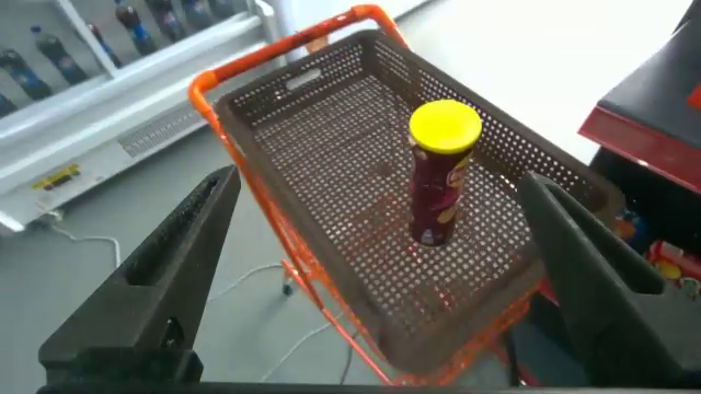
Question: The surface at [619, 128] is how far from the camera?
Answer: Looks like 17.9 inches.

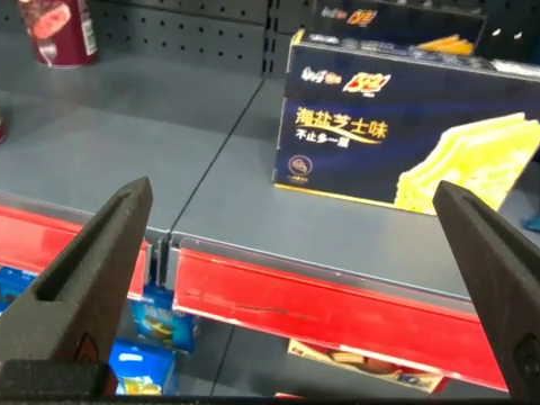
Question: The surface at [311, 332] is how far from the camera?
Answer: Looks like 8.7 inches.

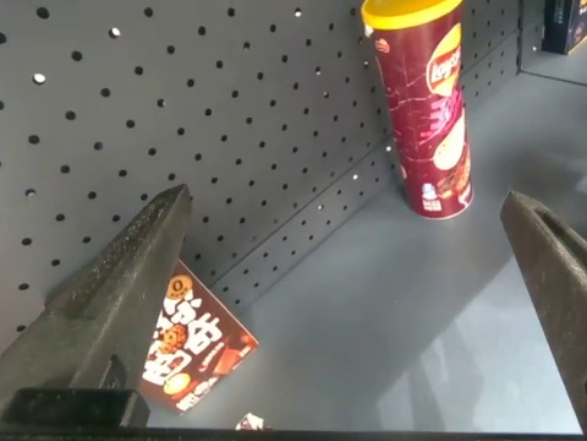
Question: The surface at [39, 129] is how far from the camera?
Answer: Looks like 9.9 inches.

